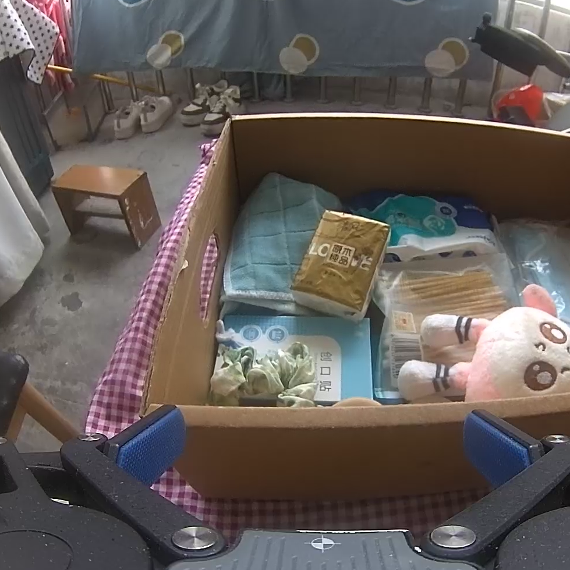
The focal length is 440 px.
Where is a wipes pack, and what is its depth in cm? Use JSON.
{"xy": [422, 223], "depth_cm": 35.6}
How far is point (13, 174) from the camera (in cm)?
88.7
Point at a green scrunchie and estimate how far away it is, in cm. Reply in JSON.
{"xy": [259, 374], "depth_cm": 24.4}
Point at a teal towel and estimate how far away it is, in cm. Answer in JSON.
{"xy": [265, 229], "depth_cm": 33.5}
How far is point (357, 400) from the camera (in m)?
0.268
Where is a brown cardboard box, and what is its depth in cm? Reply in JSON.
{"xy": [440, 450], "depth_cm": 18.3}
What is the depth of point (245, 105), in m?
1.612
